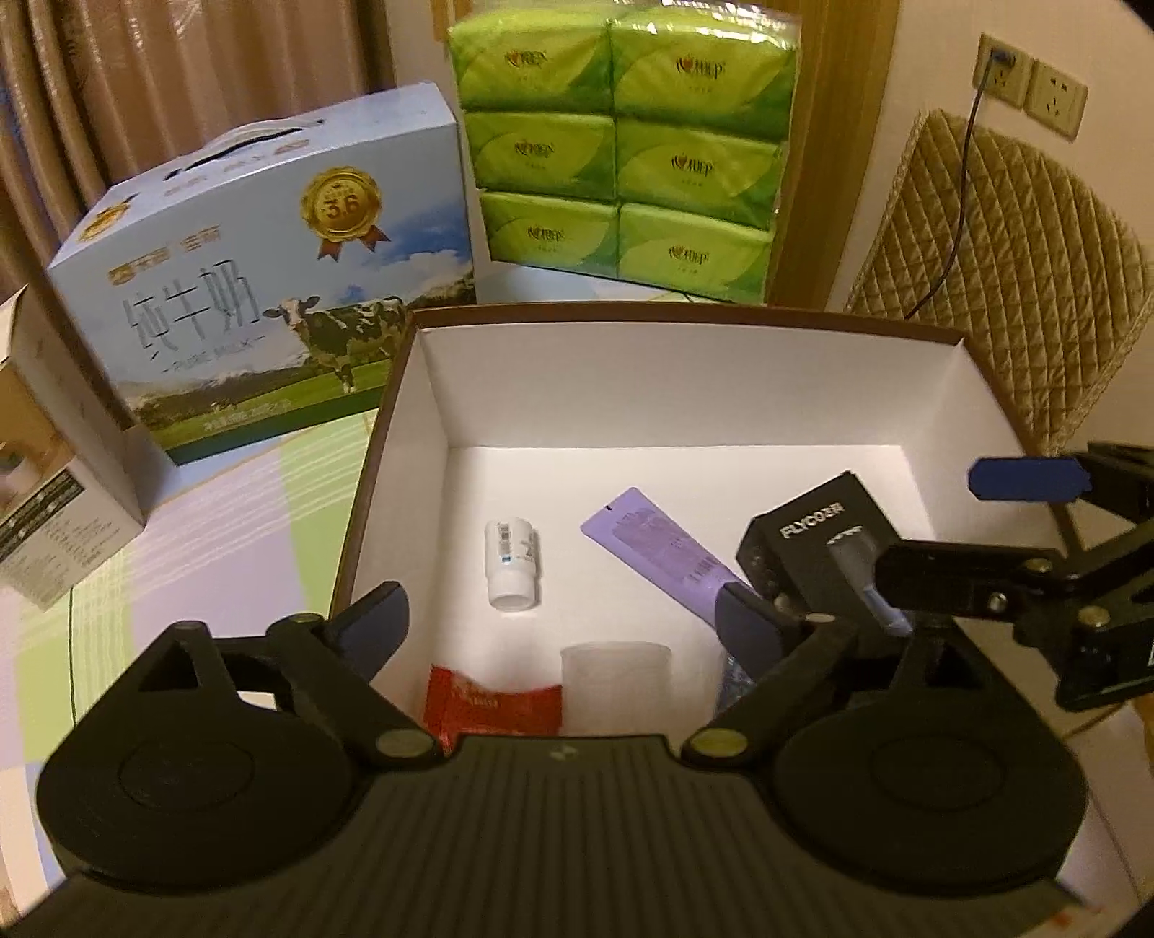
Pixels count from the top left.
Operator: depth of the purple tube
1: 595 mm
2: 163 mm
3: 311 mm
Robot: 3
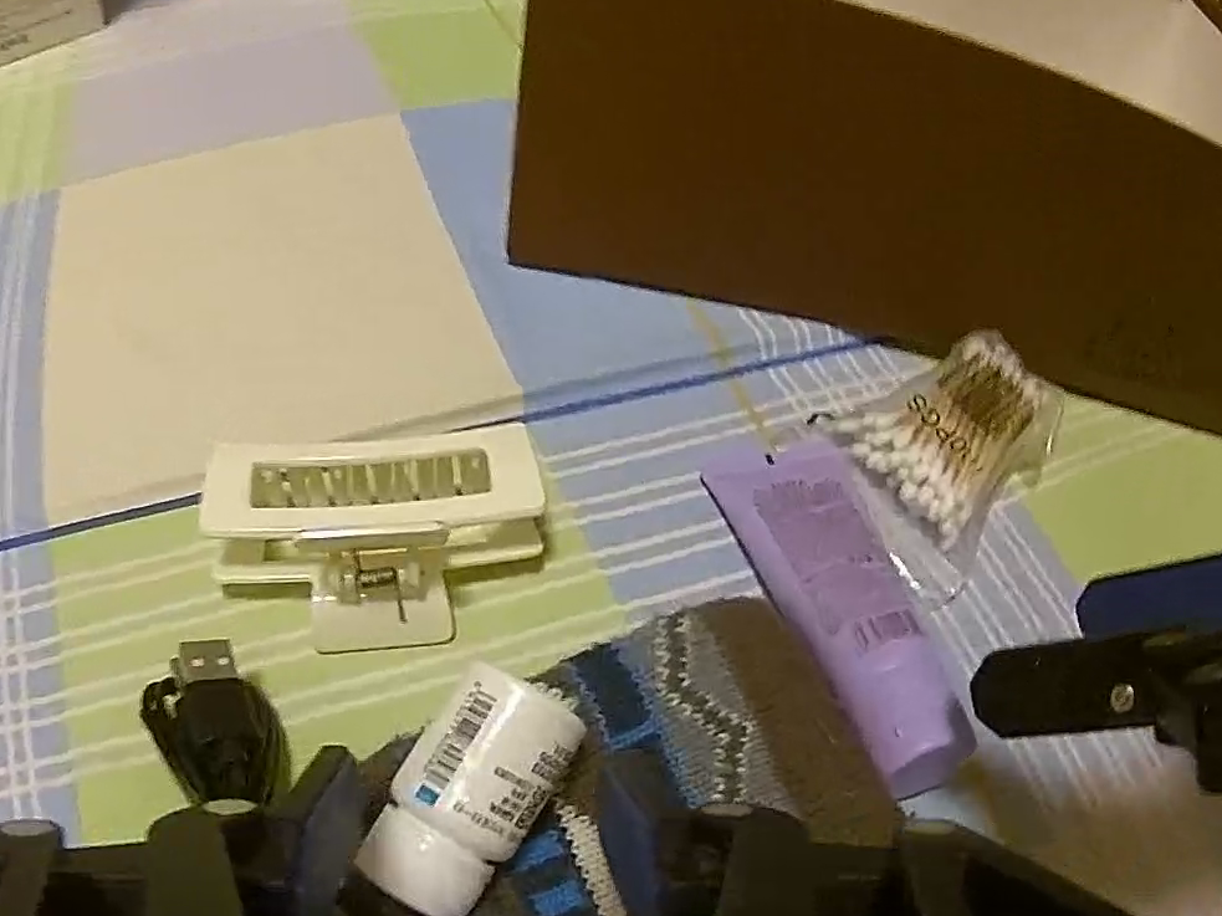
Operator: depth of the purple tube
1: 238 mm
2: 115 mm
Robot: 1
